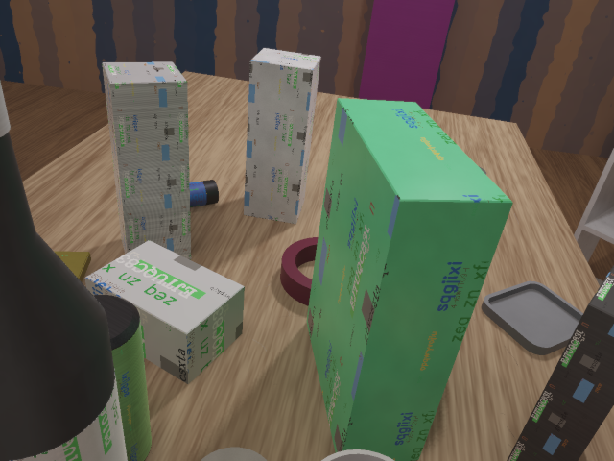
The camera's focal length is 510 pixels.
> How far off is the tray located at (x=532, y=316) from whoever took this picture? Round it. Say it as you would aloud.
Twenty-two inches.
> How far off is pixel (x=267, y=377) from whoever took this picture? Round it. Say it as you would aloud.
Eighteen inches.
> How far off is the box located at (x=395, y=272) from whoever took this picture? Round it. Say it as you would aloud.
Twelve inches.
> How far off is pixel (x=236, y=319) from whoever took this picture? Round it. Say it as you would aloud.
Nineteen inches.
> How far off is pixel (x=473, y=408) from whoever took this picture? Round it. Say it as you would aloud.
Eighteen inches.
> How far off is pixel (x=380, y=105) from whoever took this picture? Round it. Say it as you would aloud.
Sixteen inches.
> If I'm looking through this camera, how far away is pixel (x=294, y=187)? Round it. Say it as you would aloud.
Twenty-six inches.
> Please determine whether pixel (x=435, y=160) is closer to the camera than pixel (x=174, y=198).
Yes.
